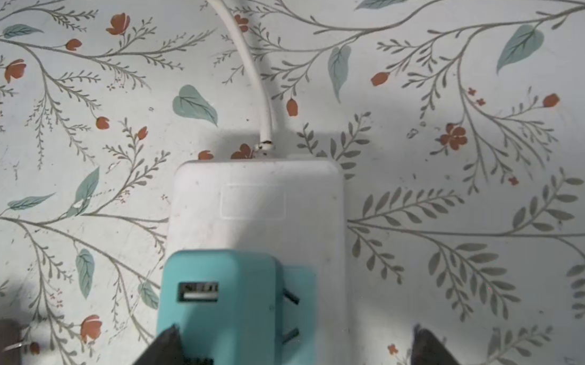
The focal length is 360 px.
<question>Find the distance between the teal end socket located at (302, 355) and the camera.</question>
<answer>approximately 5.6 in</answer>
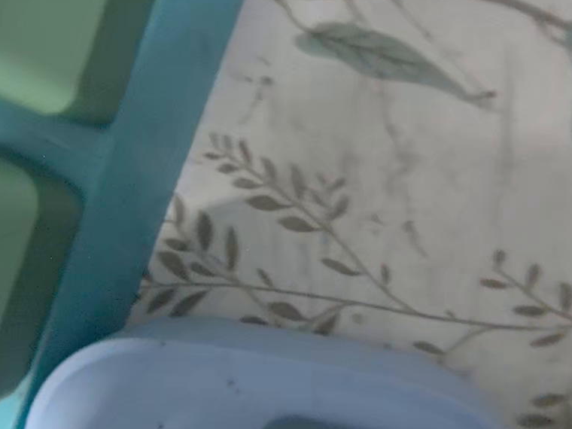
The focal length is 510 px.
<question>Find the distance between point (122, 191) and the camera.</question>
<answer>approximately 4.0 in</answer>
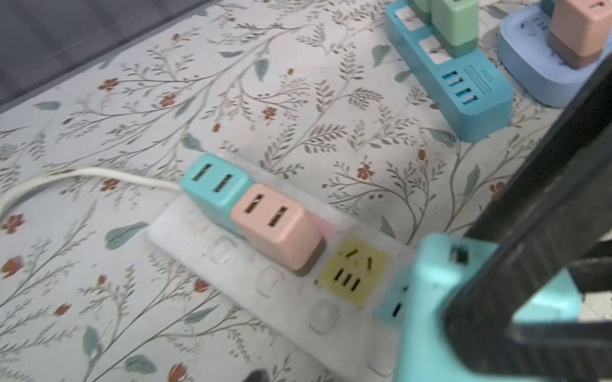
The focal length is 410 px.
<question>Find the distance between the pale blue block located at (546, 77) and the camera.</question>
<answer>approximately 11.2 in</answer>
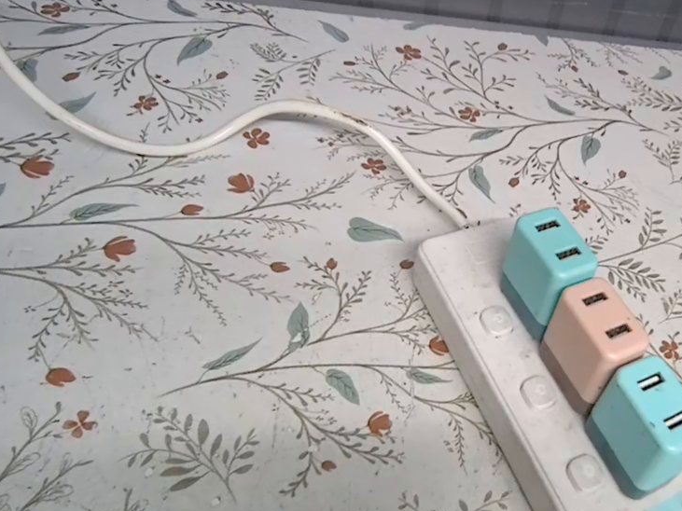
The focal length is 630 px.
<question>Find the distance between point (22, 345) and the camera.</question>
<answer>approximately 13.2 in</answer>
